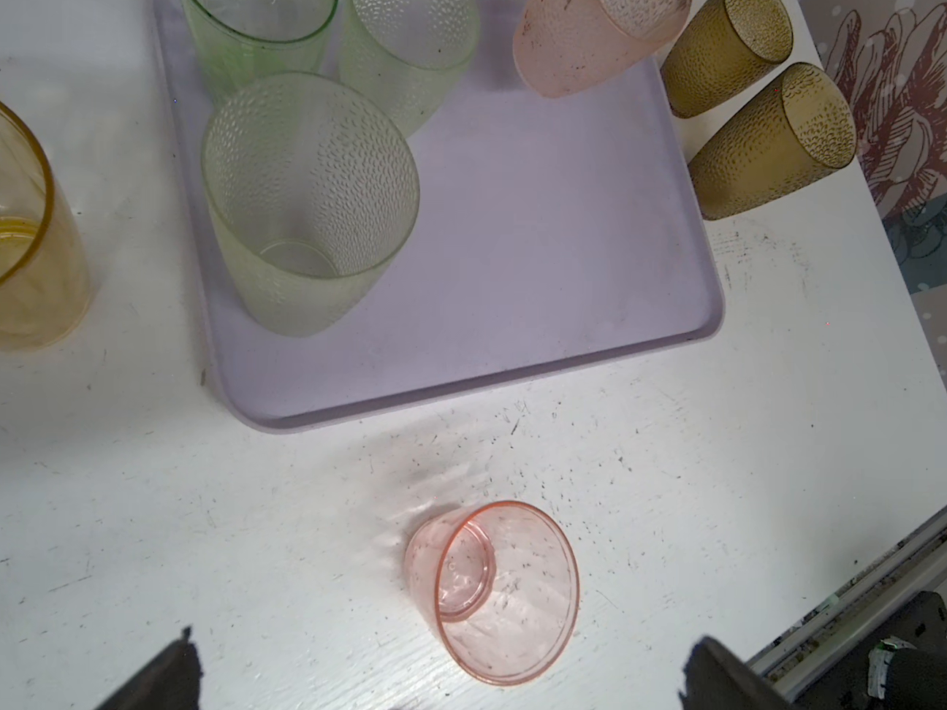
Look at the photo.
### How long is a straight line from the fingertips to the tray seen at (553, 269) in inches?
11.9

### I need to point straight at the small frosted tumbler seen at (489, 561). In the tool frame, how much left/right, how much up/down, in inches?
1.3 right, 5.4 down

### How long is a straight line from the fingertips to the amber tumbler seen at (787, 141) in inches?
15.4

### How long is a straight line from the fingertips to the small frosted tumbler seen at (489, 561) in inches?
8.4

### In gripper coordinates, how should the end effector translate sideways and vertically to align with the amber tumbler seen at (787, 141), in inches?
9.4 right, 2.9 up

